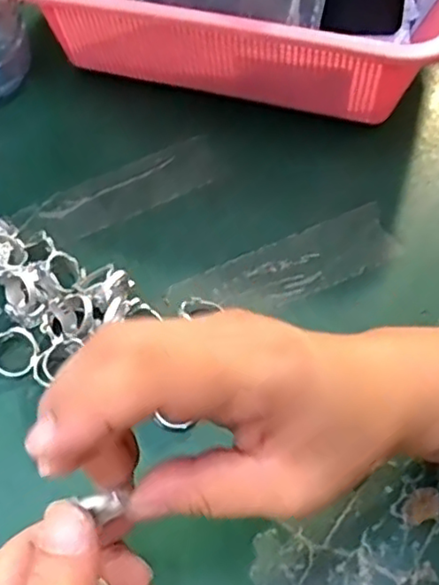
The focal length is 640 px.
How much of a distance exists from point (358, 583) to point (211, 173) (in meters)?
0.254

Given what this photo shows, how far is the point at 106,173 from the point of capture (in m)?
0.424

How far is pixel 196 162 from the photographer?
16.79 inches

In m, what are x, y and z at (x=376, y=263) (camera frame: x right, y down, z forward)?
(0.090, -0.017, 0.375)

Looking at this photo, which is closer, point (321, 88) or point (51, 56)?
point (321, 88)

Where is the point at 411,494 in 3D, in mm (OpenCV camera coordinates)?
(89, 94, 303)

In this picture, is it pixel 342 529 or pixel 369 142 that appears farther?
pixel 369 142

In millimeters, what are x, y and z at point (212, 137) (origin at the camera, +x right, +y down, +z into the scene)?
(-5, -106, 437)

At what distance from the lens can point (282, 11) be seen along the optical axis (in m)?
0.412

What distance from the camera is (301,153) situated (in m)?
0.436

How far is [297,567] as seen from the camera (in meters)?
0.286

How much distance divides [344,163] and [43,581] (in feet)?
1.087

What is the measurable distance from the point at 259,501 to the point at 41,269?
0.673 ft

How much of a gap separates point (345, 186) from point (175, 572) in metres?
0.258

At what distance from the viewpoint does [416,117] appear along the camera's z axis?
1.475ft

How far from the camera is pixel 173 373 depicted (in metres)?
0.172

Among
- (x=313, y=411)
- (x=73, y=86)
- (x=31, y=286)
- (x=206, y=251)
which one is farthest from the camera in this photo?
(x=73, y=86)

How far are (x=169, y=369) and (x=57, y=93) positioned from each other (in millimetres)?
361

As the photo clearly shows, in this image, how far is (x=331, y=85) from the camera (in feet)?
1.351

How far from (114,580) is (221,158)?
11.12 inches

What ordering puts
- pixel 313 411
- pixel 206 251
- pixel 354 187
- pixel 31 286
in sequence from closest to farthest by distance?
pixel 313 411
pixel 31 286
pixel 206 251
pixel 354 187

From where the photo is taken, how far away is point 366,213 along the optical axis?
0.406 meters

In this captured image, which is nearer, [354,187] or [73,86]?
[354,187]
